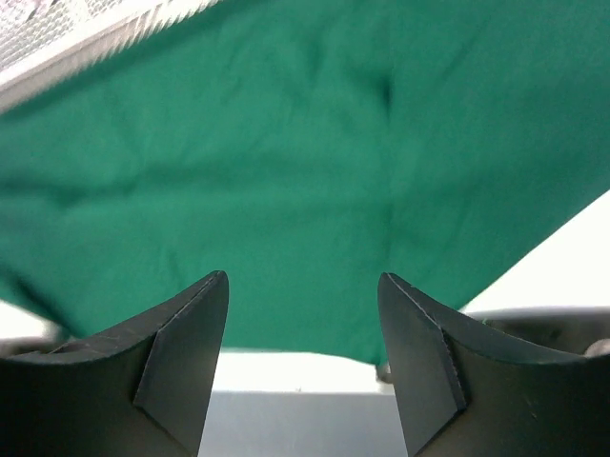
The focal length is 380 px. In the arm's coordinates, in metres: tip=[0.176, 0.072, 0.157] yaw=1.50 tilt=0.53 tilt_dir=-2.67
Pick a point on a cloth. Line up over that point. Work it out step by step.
Cloth: pixel (306, 148)
Where the gripper would land: (357, 173)
Gap right in the picture ≈ -0.040 m
Gap up in the picture ≈ 0.017 m
Picture right, in the arm's axes = (cos(yaw), sin(yaw)) = (cos(1.50), sin(1.50)) = (0.071, 0.997)
Picture up, in the arm's axes = (-sin(yaw), cos(yaw)) = (-0.997, 0.071)
Move = gap right · picture right + gap up · picture up = -0.040 · (0.071, 0.997) + 0.017 · (-0.997, 0.071) = (-0.020, -0.039) m
Target = tip + move = (0.176, 0.072) + (-0.020, -0.039) = (0.156, 0.033) m
Distance to move = √((-0.020)² + (-0.039)²) = 0.044 m
Already lined up (within 0.02 m)? 0.044 ≥ 0.02, so no
